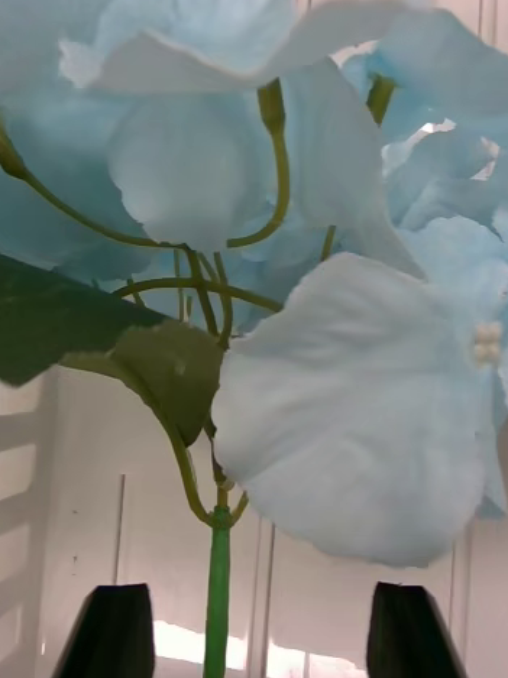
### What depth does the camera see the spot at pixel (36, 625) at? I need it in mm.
195 mm

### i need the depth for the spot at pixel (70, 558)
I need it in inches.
7.6 in

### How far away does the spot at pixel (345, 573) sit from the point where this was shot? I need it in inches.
7.2 in

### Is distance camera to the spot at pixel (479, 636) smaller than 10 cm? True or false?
False

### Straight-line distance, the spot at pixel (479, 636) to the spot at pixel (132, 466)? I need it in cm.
12.2 cm

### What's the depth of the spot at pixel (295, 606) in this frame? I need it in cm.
18.4 cm

